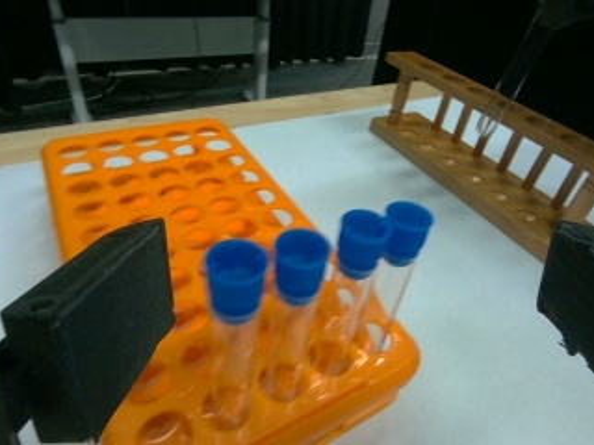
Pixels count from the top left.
**Question:** Which is closest to the camera between point (320, 32) and point (64, 197)?
**Answer:** Point (64, 197).

**Question:** Which is closest to the camera between point (154, 28) and the orange tube rack at (147, 182)?
**Answer:** The orange tube rack at (147, 182).

**Question:** Which is closest to the camera between point (175, 279) and point (314, 164)?
**Answer:** Point (175, 279).

**Question:** Which is closest to the camera between point (459, 384) and point (99, 175)?
**Answer:** Point (459, 384).

